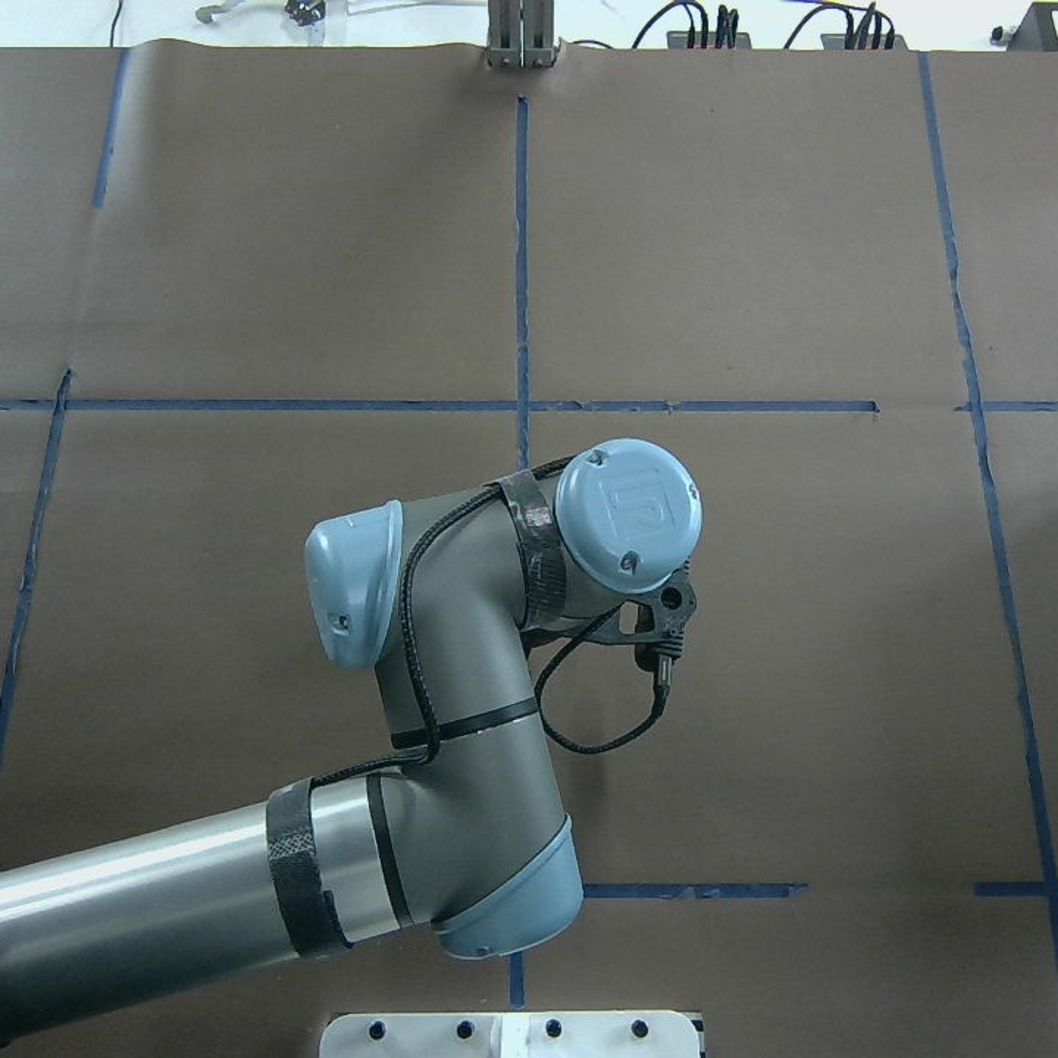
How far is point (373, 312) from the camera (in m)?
0.930
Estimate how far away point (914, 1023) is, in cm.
73.0
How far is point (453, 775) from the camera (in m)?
0.481
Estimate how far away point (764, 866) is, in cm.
76.4
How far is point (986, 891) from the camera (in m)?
0.761
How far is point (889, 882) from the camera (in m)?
0.760
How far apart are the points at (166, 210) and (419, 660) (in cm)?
67.1
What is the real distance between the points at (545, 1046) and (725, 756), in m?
0.243
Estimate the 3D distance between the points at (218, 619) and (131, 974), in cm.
39.8
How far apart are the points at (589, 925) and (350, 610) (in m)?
0.390
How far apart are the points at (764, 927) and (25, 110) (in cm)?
100.9
